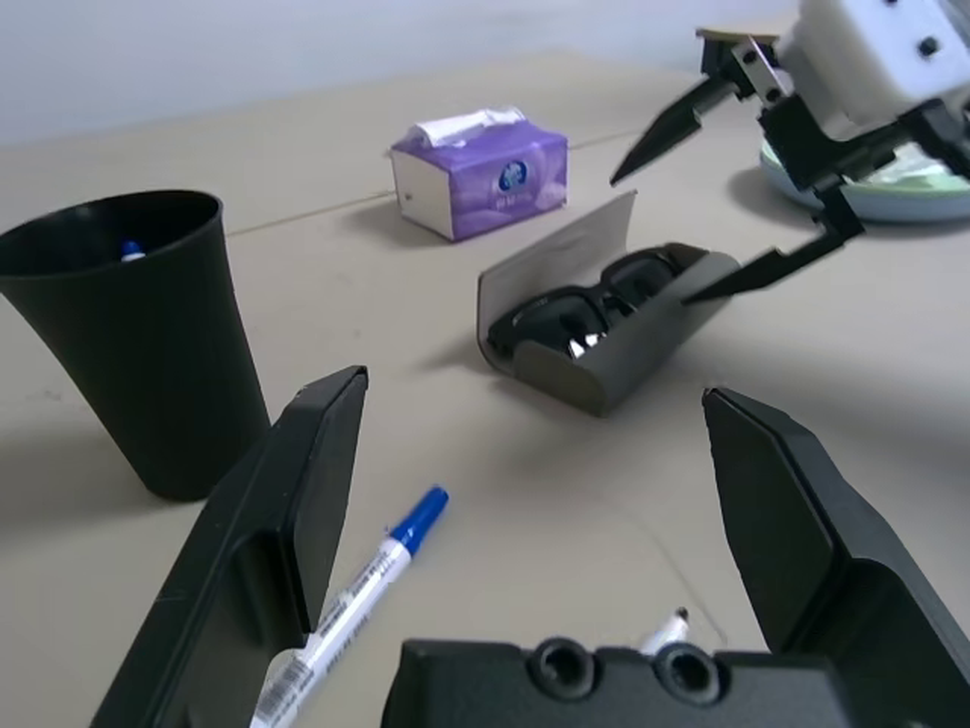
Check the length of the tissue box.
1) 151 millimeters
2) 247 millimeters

1

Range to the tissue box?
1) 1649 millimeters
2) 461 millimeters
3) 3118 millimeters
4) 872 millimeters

2

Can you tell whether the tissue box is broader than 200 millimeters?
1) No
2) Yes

1

